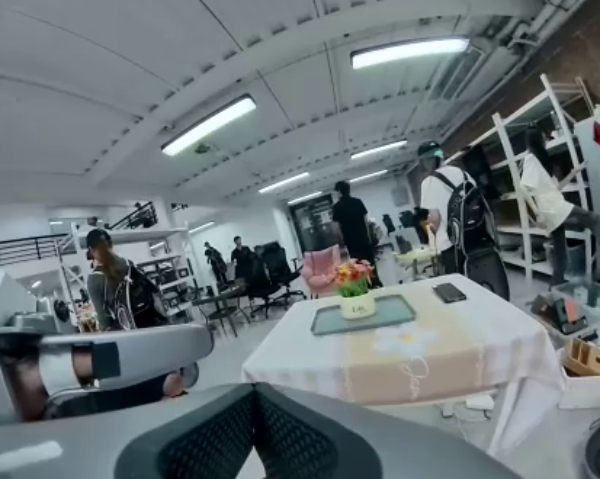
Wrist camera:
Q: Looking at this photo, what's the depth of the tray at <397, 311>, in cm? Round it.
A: Somewhere near 71cm.
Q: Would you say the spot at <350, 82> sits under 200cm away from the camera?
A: no
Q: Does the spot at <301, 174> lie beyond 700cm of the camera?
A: no
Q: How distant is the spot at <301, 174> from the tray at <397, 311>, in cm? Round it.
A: Close to 464cm.
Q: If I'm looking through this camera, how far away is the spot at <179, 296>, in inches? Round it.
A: It's roughly 125in from the lens.
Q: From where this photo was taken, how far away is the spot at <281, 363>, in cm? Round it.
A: 54cm or so.
